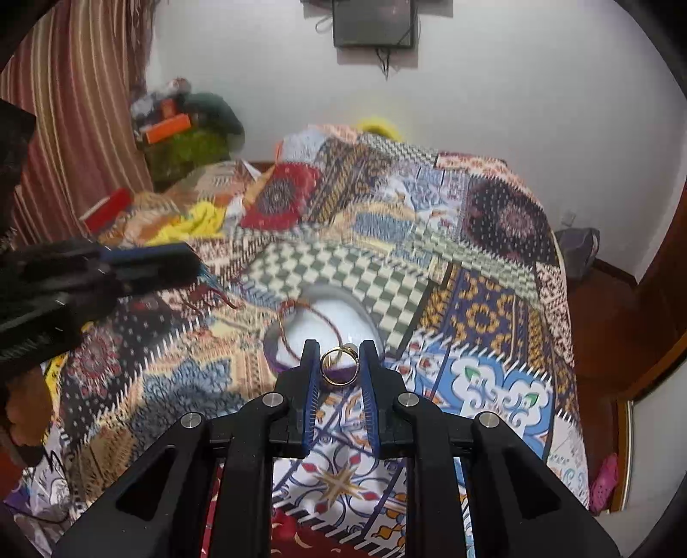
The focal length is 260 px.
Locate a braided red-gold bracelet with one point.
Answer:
[301,311]

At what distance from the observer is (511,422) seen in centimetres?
17.7

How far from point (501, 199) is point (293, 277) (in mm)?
543

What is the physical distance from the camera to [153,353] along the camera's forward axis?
0.749ft

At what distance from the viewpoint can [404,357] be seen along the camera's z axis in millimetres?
238

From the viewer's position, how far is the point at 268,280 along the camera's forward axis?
306 millimetres

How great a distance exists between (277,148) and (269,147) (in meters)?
1.030

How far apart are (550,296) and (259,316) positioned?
49.3 cm

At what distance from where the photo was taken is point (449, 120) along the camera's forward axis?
106.2cm

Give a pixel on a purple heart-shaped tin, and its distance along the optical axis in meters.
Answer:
(275, 348), 0.213 meters

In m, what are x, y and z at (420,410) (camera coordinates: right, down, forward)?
(0.025, 0.037, 0.069)

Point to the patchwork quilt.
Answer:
(493, 386)

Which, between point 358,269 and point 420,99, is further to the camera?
point 420,99

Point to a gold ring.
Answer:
(339, 373)

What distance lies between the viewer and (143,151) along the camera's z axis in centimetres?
126.7

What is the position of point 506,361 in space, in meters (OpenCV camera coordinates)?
(0.173, 0.078, 0.220)

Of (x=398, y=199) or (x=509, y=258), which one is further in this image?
(x=398, y=199)

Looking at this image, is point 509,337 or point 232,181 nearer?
point 509,337

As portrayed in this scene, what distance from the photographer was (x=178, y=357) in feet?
0.776

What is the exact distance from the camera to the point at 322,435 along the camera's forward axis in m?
0.180

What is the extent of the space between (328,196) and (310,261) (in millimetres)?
327
